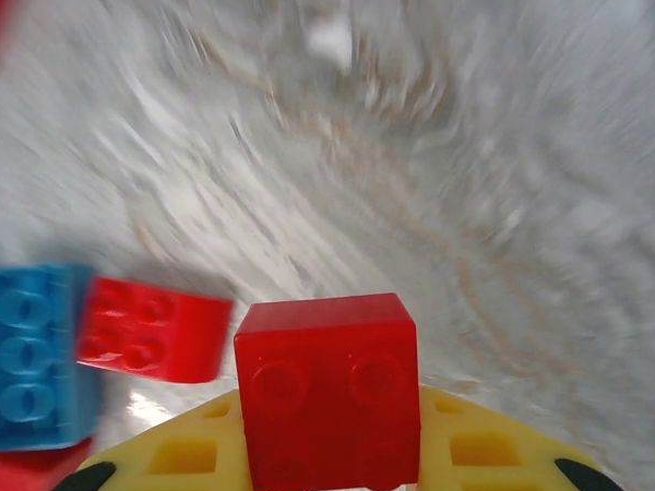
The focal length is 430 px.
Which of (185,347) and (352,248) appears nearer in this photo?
(185,347)

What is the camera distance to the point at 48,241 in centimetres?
17.2

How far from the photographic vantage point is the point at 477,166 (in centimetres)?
17.5

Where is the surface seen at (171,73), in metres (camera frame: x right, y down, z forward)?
(-0.065, -0.071, 0.177)

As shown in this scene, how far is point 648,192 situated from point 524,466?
0.537 ft

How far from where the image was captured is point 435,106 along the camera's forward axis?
17.7cm

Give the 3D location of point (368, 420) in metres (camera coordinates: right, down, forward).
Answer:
(0.008, 0.032, 0.078)

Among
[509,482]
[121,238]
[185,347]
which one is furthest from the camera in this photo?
[121,238]

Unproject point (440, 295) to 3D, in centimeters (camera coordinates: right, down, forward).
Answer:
(4.5, 2.0, 17.1)

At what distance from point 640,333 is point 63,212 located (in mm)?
239

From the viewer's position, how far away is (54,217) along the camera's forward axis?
172 mm

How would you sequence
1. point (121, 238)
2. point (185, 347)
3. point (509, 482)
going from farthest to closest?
point (121, 238)
point (185, 347)
point (509, 482)

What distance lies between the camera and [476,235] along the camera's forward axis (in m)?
0.173

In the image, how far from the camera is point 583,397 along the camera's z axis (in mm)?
168

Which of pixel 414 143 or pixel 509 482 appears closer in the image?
pixel 509 482

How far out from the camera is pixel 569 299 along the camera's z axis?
17.1cm

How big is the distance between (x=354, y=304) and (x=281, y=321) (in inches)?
0.65

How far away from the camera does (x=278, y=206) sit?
6.82 inches

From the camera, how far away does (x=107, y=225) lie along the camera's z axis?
0.565 feet

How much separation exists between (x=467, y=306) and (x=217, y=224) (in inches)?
4.17

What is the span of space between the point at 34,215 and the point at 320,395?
157 mm

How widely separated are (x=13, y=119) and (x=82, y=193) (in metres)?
0.043

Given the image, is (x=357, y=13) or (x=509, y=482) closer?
(x=509, y=482)
